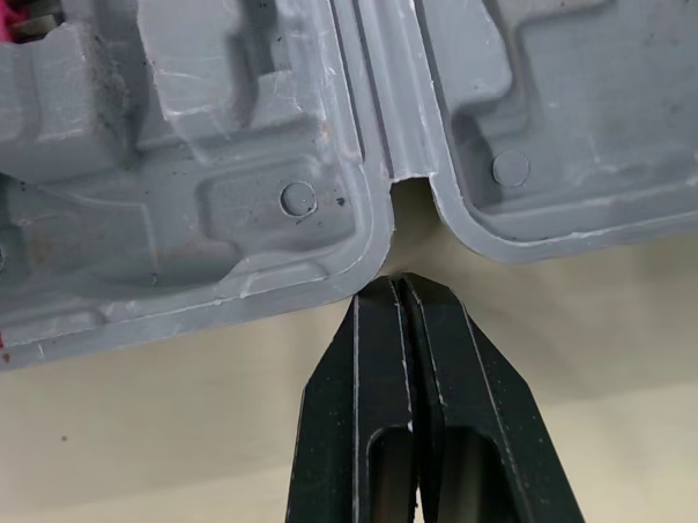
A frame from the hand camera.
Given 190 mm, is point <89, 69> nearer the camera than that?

Yes.

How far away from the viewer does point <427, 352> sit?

69 mm from the camera.

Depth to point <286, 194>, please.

About 99 mm.

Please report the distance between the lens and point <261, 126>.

Close to 94 mm.

